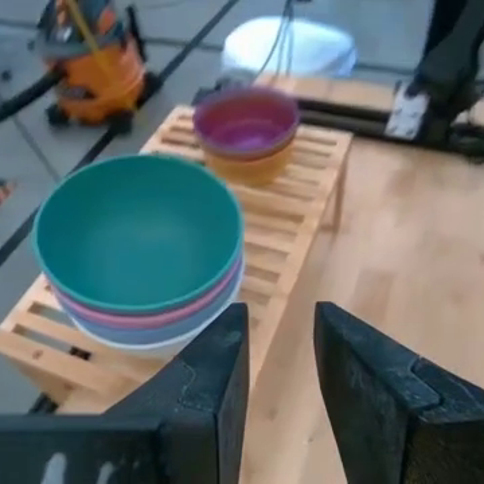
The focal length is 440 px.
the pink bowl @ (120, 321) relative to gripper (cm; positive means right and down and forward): (-9.4, 8.8, 15.3)
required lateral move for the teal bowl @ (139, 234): left
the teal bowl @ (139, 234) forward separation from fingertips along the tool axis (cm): 24.7
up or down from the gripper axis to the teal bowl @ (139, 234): down
